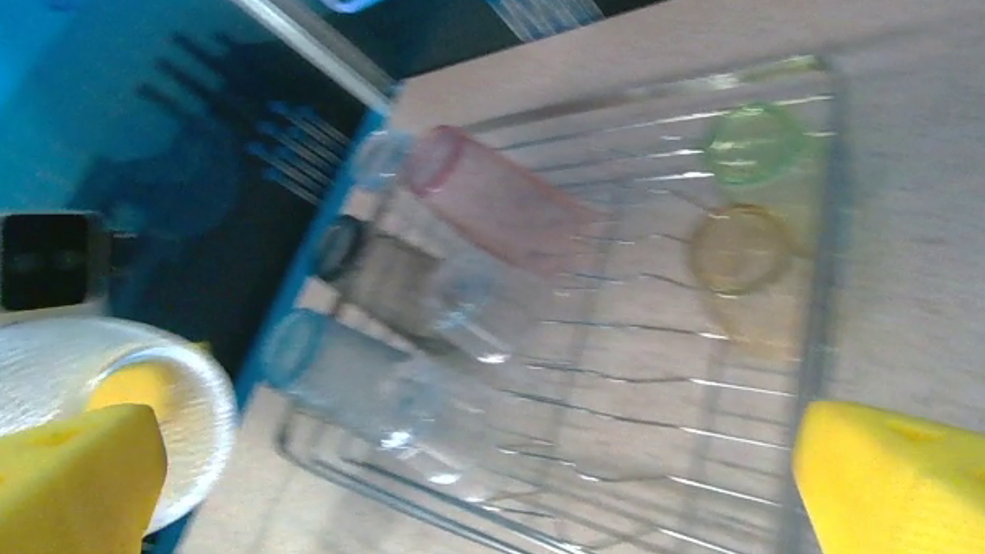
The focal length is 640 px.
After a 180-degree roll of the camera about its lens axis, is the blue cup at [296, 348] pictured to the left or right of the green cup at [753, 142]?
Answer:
Right.
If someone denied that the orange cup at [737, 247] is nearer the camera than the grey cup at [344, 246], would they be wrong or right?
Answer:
Wrong.
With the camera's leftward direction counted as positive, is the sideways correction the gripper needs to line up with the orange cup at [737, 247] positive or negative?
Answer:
Negative.
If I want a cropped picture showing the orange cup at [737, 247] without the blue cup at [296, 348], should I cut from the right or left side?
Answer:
Left.
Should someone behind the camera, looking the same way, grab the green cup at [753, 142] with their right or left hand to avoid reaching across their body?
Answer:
Right.
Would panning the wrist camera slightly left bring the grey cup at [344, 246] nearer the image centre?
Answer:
Yes.
